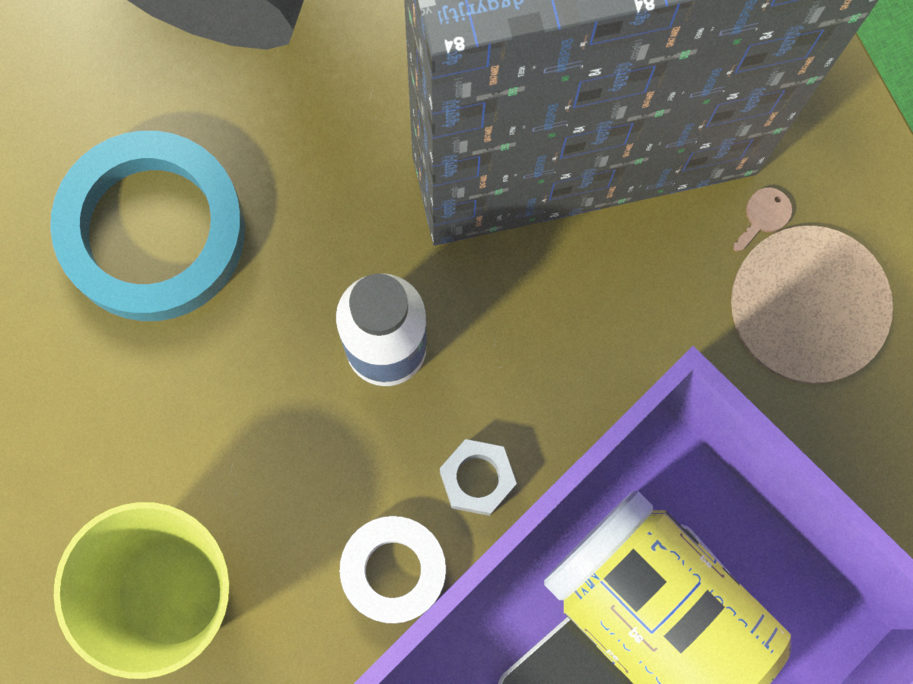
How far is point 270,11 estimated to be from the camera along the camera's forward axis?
73.4 centimetres

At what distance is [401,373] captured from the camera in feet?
2.829

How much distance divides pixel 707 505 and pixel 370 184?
27.5 centimetres

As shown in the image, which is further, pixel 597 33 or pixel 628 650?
pixel 628 650

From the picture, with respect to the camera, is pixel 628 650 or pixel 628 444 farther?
pixel 628 444

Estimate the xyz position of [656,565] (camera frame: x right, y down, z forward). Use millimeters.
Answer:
(105, 117, 796)

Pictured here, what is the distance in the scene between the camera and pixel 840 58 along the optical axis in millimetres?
935

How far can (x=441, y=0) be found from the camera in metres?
0.612

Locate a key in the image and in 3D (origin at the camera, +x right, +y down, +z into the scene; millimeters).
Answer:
(765, 214), at (184, -76, 912)

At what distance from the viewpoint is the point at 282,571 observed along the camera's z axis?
873mm

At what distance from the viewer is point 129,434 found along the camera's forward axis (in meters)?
0.887

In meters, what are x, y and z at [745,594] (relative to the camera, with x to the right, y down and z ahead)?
(0.154, 0.135, 0.814)

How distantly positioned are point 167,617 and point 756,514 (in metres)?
0.342

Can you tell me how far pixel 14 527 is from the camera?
0.876m

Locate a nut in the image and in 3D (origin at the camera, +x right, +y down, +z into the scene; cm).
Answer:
[488, 455], at (1.8, 6.5, 86.7)

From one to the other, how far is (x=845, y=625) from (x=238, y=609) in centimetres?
34.6

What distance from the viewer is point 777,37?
2.238ft

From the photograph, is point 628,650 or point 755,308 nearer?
point 628,650

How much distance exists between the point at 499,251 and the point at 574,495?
0.497 ft
